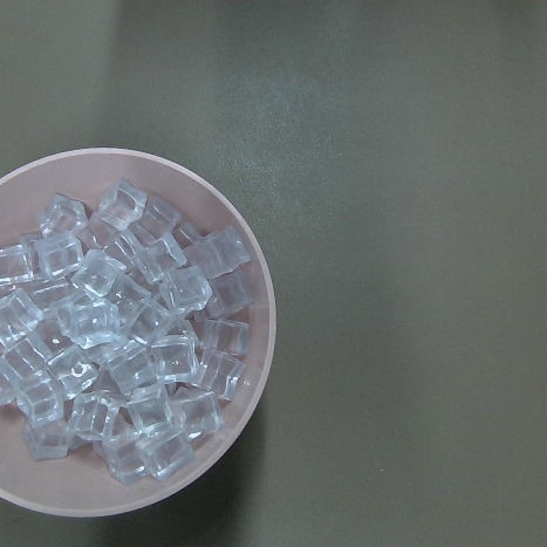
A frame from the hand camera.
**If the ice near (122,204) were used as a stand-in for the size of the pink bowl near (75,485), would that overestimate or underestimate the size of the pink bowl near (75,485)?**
Underestimate.

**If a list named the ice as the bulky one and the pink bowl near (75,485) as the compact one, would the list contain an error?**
Yes.

